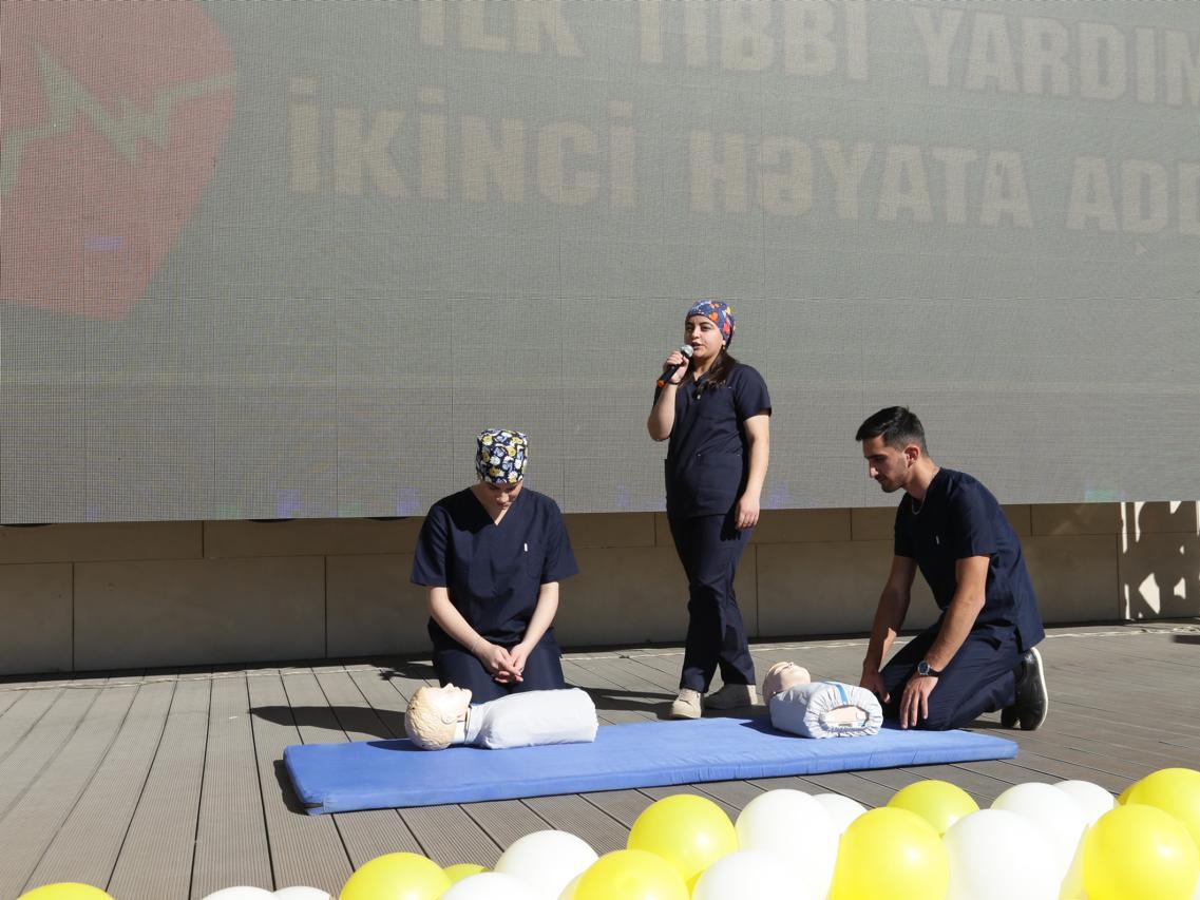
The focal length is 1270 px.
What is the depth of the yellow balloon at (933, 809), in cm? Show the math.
Opposite edges: (887, 803), (978, 809)
True span ≈ 11.6 cm
Span in the image = √((978 − 887)² + (809 − 803)²) = 91 px
Depth = focal length × true span / span in the image = 1270 × 11.6 / 91 = 161.9 cm
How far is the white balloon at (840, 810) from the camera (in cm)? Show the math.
Opposite edges: (816, 794), (843, 832)
True span ≈ 5.9 cm
Span in the image = √((843 − 816)² + (832 − 794)²) = 47 px
Depth = focal length × true span / span in the image = 1270 × 5.9 / 47 = 159.4 cm
